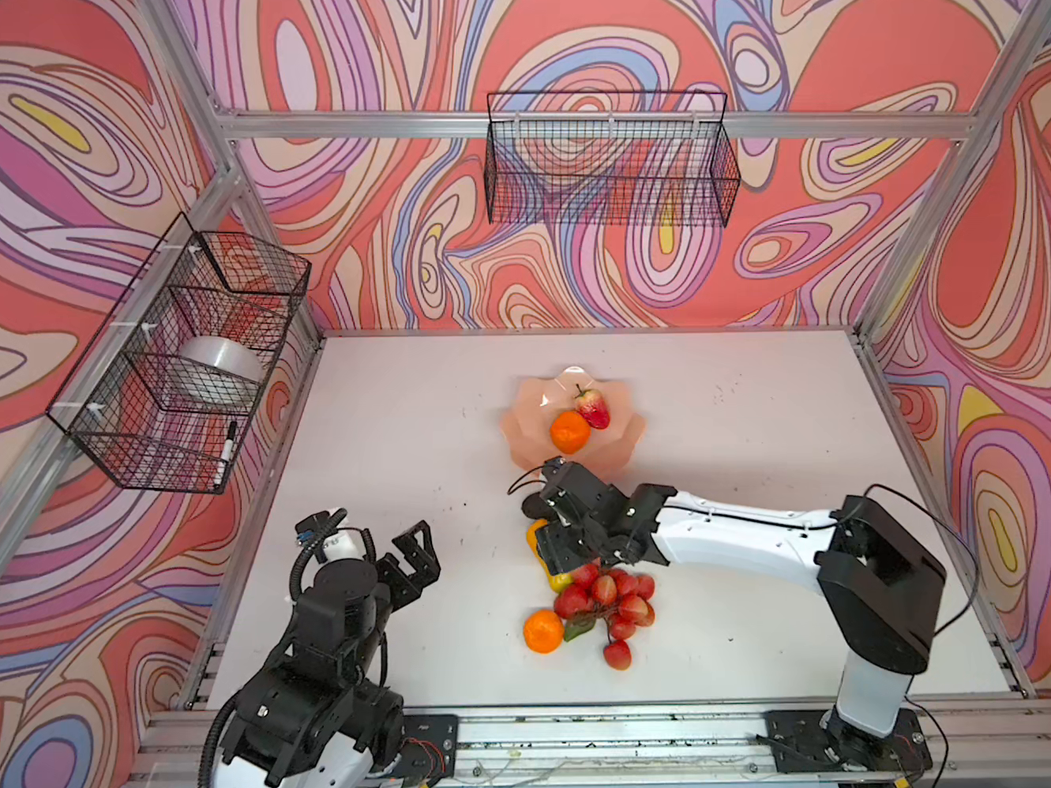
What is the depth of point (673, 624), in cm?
85.0
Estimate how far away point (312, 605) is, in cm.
51.5
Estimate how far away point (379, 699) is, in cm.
66.4
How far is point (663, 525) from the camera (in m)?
0.598
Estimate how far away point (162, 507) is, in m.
0.814
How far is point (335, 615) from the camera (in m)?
0.513
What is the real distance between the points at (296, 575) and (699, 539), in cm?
37.5
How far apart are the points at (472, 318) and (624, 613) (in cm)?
71.1
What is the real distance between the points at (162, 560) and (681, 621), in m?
0.743
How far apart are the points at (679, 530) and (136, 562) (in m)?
0.705
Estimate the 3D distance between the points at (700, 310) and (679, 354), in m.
0.101
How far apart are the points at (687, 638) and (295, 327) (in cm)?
96.9
